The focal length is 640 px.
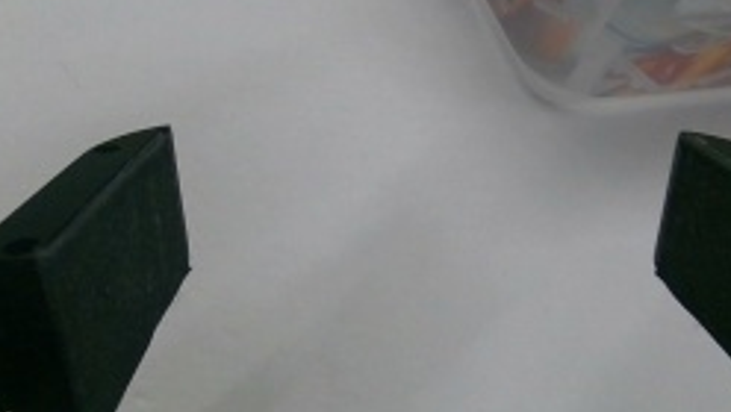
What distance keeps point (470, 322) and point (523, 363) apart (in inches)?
0.68

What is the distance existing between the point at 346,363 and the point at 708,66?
163 mm

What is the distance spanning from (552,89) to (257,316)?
12.4 centimetres

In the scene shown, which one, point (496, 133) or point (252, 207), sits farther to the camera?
point (496, 133)

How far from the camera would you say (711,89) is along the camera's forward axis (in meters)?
0.24

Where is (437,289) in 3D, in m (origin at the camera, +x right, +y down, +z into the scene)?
(0.020, 0.023, 0.175)

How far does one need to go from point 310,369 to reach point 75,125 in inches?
3.76

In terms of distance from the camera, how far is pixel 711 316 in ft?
0.32

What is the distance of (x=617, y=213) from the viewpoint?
20.1 cm

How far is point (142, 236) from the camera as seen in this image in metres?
0.09

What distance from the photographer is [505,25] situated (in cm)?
22.2

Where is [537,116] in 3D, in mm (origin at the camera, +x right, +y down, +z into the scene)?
(59, -31, 217)

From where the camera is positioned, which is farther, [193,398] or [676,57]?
[676,57]

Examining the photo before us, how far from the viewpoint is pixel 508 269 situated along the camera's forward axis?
183 mm

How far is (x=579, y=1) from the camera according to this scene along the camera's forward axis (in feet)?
0.60

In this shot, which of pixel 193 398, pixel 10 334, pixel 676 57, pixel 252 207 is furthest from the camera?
pixel 676 57

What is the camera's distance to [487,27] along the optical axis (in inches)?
9.29

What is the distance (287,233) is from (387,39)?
86 mm

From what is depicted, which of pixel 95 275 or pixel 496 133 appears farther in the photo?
pixel 496 133

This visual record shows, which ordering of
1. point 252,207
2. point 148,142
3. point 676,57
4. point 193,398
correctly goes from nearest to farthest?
point 148,142 < point 193,398 < point 252,207 < point 676,57

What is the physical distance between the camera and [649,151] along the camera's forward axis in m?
0.22

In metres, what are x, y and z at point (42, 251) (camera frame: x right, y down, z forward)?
(-0.035, 0.005, 0.071)

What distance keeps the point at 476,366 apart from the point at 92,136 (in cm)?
12.2
